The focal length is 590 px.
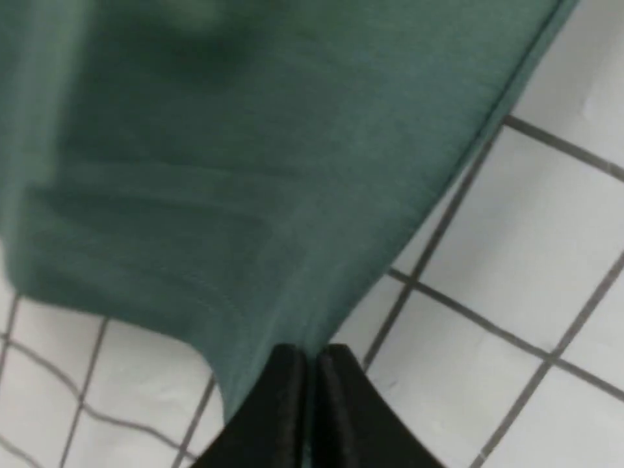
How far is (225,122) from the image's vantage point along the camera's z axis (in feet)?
0.525

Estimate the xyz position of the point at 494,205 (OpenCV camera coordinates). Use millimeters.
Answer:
(44, -7, 145)

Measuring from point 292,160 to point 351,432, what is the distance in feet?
0.299

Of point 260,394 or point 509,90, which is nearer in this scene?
point 260,394

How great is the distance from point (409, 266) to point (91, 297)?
101 millimetres

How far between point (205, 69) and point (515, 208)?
0.284 ft

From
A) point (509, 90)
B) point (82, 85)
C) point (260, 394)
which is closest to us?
point (260, 394)

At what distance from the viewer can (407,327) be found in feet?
0.530

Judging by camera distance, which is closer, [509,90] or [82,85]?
[509,90]

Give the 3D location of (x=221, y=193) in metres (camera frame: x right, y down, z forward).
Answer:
(-0.026, -0.012, 0.167)

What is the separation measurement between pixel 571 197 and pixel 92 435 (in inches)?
6.94

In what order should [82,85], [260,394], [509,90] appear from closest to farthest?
1. [260,394]
2. [509,90]
3. [82,85]

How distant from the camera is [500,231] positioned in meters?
0.146

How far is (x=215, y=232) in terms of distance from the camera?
0.560 ft

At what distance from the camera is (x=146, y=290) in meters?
0.181

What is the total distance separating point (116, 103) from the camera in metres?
0.163

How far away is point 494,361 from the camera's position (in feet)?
0.514

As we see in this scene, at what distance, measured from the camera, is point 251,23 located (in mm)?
148

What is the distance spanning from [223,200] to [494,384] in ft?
0.295

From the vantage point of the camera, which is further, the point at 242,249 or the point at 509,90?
the point at 242,249

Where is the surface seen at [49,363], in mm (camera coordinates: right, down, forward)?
(-93, 46, 206)

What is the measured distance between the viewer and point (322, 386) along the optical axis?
99 mm

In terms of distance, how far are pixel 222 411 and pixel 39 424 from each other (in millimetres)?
79
